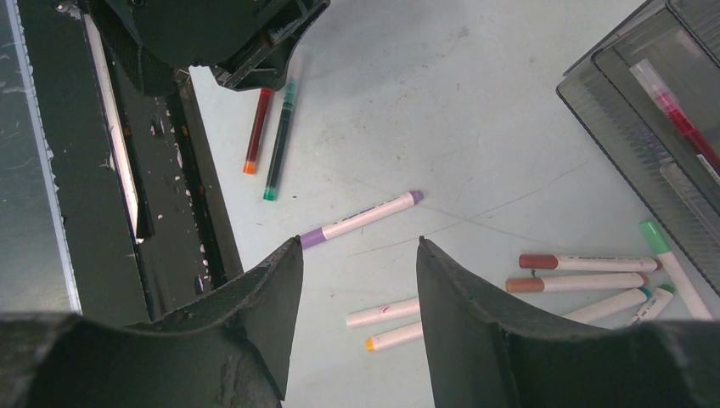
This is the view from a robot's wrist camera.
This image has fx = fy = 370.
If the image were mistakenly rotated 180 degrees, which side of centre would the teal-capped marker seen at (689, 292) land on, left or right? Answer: Left.
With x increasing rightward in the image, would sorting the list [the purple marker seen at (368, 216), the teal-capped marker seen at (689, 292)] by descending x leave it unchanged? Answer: No.
